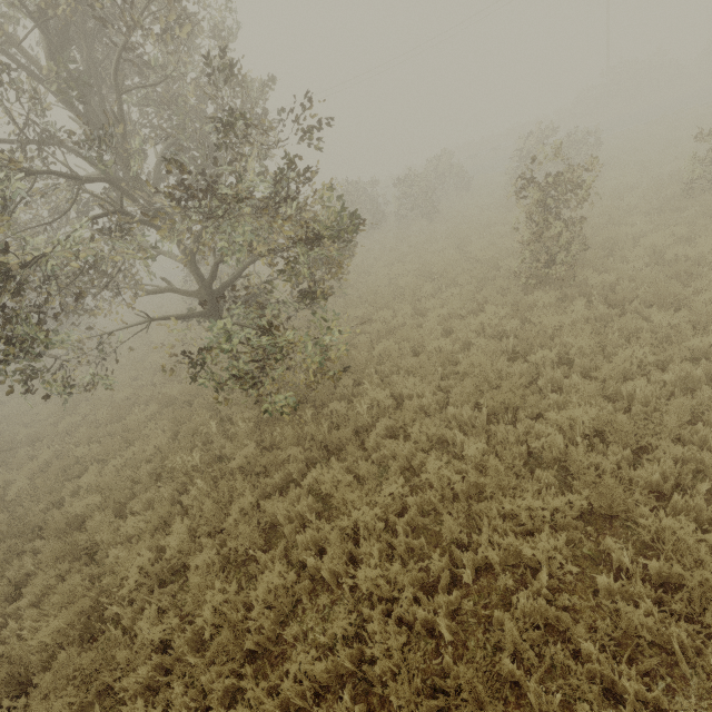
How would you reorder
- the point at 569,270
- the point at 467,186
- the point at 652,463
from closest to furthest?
the point at 652,463
the point at 569,270
the point at 467,186

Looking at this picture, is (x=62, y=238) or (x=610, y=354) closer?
(x=62, y=238)

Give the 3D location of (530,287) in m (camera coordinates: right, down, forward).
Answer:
(4.55, -1.79, 9.31)

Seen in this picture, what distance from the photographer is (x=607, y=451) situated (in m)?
4.79

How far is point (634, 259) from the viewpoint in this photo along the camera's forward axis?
854 cm

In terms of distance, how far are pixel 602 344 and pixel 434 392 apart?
3.12m

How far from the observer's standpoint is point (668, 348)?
19.2 feet

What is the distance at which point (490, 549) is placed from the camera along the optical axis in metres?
4.01

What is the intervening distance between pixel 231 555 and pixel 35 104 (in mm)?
8238

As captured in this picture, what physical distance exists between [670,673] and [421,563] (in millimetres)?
2335

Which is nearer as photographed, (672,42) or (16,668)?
(16,668)

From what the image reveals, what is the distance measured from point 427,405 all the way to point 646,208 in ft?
33.0

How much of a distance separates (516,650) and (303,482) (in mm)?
3632

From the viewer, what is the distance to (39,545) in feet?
23.6

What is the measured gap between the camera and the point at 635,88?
30188 millimetres

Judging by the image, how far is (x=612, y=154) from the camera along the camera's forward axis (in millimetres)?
17484

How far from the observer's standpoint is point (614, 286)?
8219 millimetres

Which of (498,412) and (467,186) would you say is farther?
(467,186)

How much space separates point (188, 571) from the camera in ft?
18.5

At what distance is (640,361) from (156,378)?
541 inches

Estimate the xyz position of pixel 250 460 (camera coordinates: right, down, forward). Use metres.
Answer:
(-2.08, 2.05, 7.03)

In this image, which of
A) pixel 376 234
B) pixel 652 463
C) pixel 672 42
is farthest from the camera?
pixel 672 42

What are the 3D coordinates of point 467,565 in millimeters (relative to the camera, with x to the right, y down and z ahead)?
(1316, 2469, 4191)
